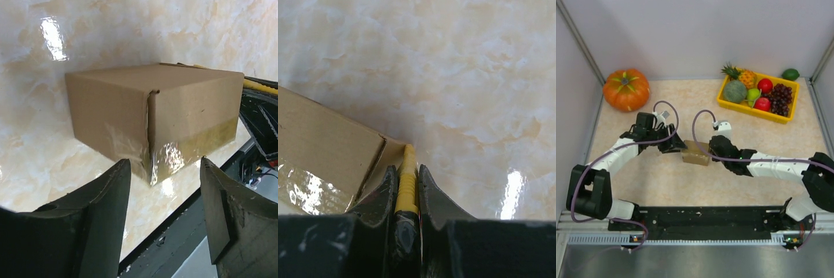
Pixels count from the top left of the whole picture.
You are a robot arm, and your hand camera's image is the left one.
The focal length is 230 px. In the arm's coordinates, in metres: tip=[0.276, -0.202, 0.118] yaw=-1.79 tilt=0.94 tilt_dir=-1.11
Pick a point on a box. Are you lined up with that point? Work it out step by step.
Box: at (147, 116)
Spot straight below the gripper: (162, 164)
Offset right in the image ≈ -0.011 m
Offset up in the image ≈ 0.034 m
Image right, in the arm's axes = (cos(yaw), sin(yaw)) = (cos(-1.79), sin(-1.79)) = (-0.217, -0.976)
Image up, in the arm's axes = (-sin(yaw), cos(yaw)) = (0.976, -0.217)
Move = offset right × image right + offset up × image up = -0.011 × (-0.217, -0.976) + 0.034 × (0.976, -0.217) = (0.036, 0.003) m
New position = tip + move = (0.276, -0.202) + (0.036, 0.003) = (0.312, -0.199) m
Distance to move = √(0.036² + 0.003²) = 0.036 m
Lined up (within 0.02 m)? 0.036 ≥ 0.02, so no
